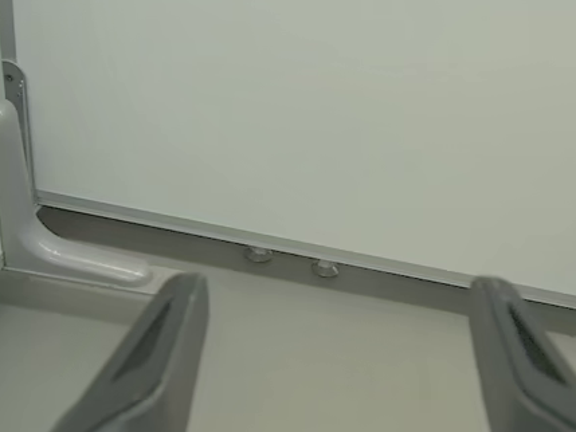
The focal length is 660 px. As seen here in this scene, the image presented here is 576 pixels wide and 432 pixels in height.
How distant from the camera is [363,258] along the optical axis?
81.4cm

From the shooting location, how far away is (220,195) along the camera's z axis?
2.576 feet

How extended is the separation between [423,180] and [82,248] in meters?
0.384

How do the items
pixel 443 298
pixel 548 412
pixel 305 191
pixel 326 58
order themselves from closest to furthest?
pixel 548 412, pixel 326 58, pixel 305 191, pixel 443 298

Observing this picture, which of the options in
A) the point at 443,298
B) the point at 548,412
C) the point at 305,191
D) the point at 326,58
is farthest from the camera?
the point at 443,298

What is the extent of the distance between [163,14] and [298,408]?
0.432m

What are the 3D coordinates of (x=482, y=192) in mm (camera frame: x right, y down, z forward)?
(224, -27, 750)

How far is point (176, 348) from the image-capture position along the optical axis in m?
0.090

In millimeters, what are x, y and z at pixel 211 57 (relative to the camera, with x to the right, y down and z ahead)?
(-78, -165, 700)

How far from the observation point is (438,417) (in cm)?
71.3

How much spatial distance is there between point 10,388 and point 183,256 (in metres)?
0.281

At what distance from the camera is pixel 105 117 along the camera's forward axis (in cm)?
74.6

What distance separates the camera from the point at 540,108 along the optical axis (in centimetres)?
69.3

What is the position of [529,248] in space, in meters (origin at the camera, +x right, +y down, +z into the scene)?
(0.294, 0.039, 0.784)

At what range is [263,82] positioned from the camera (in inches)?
27.89

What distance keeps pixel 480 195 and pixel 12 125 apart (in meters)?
0.496

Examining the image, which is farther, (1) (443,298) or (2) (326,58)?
(1) (443,298)

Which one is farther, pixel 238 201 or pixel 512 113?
pixel 238 201

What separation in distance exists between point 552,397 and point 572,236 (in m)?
0.754

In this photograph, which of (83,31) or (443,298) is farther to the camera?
(443,298)

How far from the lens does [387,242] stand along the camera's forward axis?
31.40 inches

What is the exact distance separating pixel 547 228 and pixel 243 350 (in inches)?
15.15

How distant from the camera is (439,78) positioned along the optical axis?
0.688 meters
